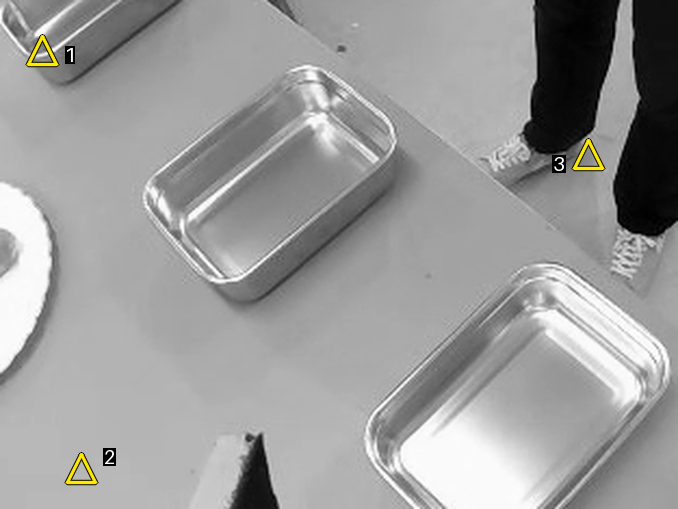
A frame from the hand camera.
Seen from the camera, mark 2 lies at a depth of 565 mm.
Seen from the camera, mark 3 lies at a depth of 1655 mm.
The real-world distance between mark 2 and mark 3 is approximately 1377 mm.
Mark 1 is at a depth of 771 mm.
